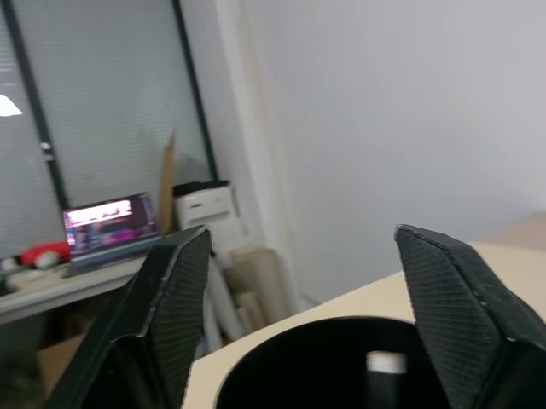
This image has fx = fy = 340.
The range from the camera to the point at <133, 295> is 0.06 m.
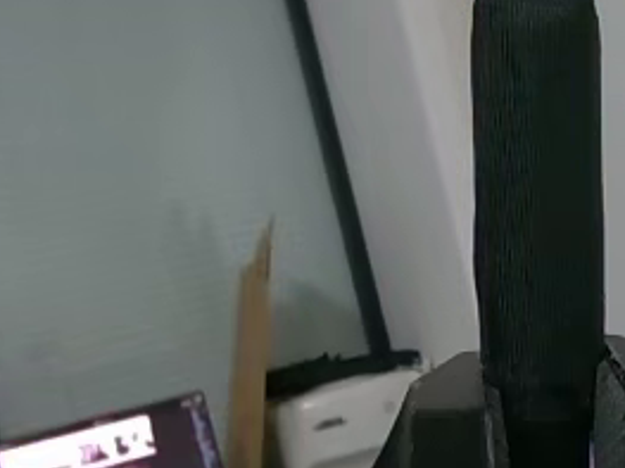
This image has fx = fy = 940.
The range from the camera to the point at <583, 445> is 0.09 m.
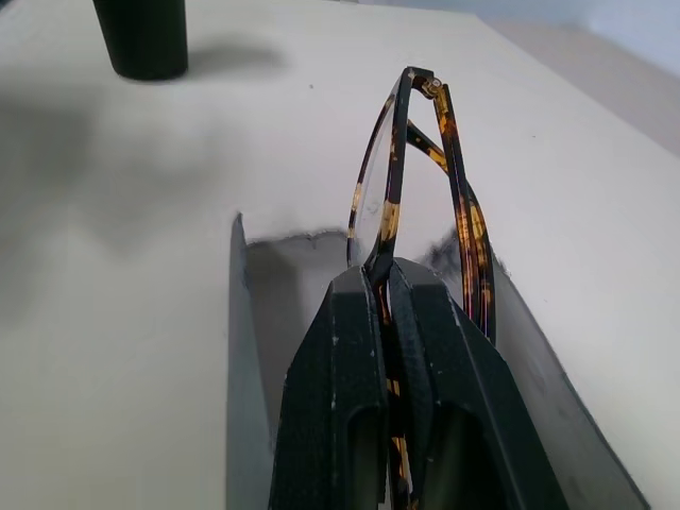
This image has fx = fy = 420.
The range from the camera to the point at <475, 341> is 0.07 m.
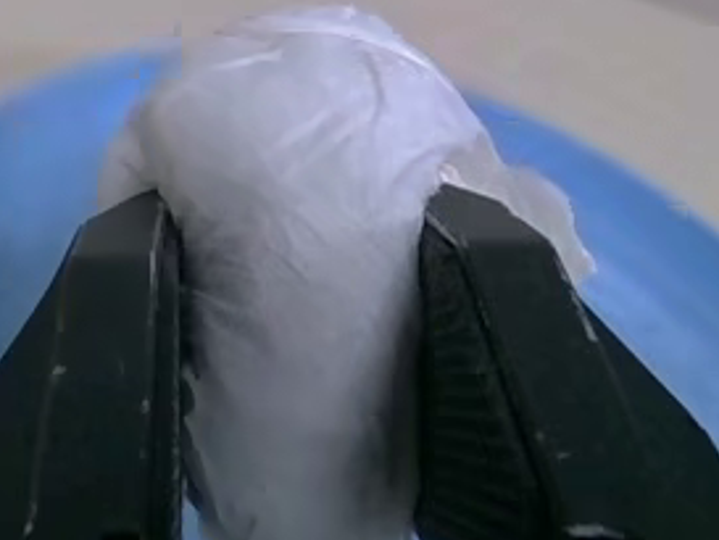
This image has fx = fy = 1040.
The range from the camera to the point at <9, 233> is 0.16 m.
